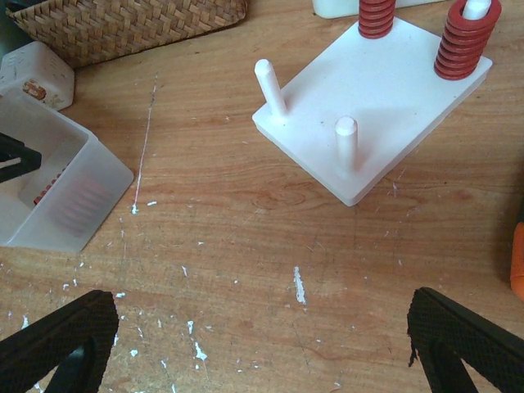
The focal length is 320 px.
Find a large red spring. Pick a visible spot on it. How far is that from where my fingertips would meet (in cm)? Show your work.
Where the fingertips would meet: pixel (262, 304), depth ≈ 9.6 cm
Large red spring: pixel (464, 37), depth ≈ 21.3 cm
Ahead = object depth - fingertip depth = 21.3 - 9.6 = 11.7 cm
Right of the fingertips ≈ 13.8 cm
Down from the fingertips ≈ -14.0 cm
Straight-line distance = sqrt(ahead^2 + right^2 + down^2) = sqrt(11.7^2 + 13.8^2 + (-14.0)^2) = 22.9 cm
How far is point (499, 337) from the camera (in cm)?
6.2
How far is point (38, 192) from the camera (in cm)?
34.9
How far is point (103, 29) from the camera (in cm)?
35.3
